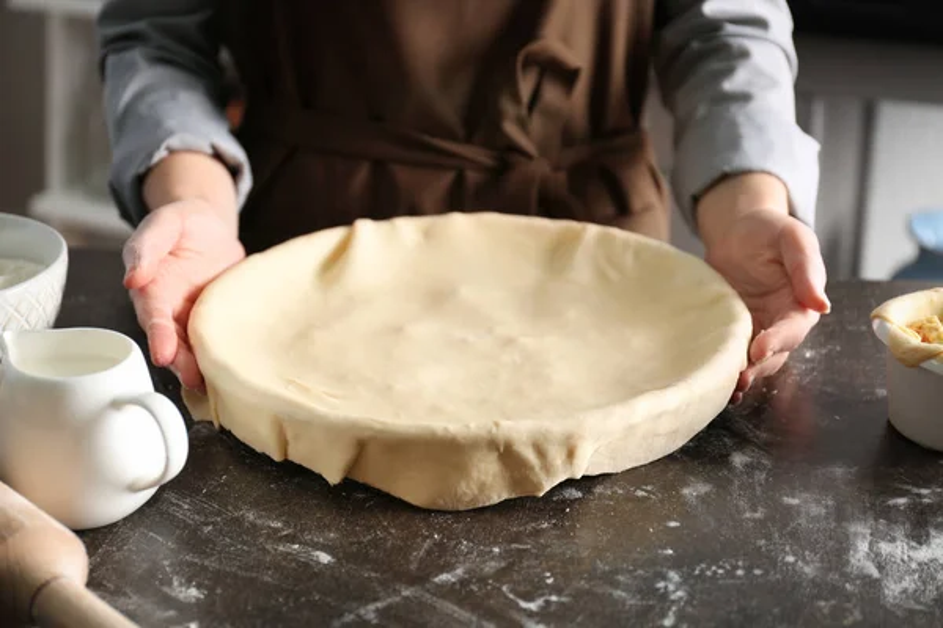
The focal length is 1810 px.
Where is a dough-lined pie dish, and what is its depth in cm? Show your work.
Position in the image: (465, 355)
Edge pixels: (197, 355), (744, 350)
Apparent size = √((744 − 197)² + (355 − 350)²) = 547 px
Physical size ≈ 29.7 cm
Depth = focal length × physical size ÷ apparent size = 1810 × 29.7 ÷ 547 = 98.3 cm
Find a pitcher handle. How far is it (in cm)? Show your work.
Position in the image: (168, 434)
Edge pixels: (159, 393), (170, 479)
Apparent size = √((170 − 159)² + (479 − 393)²) = 87 px
Physical size ≈ 4.1 cm
Depth = focal length × physical size ÷ apparent size = 1810 × 4.1 ÷ 87 = 85.3 cm
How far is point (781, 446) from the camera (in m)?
0.958
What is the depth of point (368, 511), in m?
0.897
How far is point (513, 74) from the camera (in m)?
1.147
